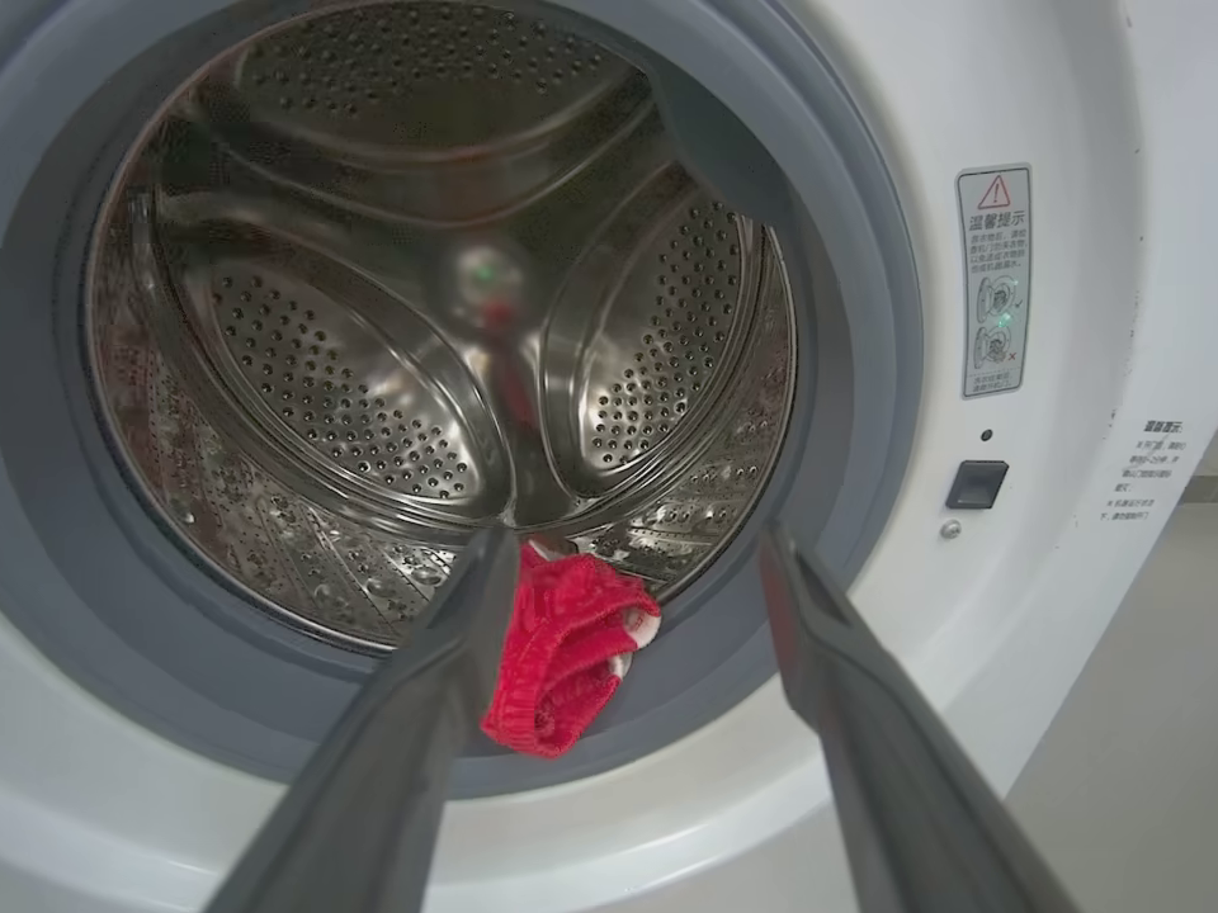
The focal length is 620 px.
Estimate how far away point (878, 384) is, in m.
0.218
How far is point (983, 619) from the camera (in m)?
0.276
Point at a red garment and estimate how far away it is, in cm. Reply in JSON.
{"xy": [581, 606], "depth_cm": 28.7}
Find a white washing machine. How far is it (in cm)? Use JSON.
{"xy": [1021, 179], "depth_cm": 19.3}
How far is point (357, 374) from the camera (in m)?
0.490
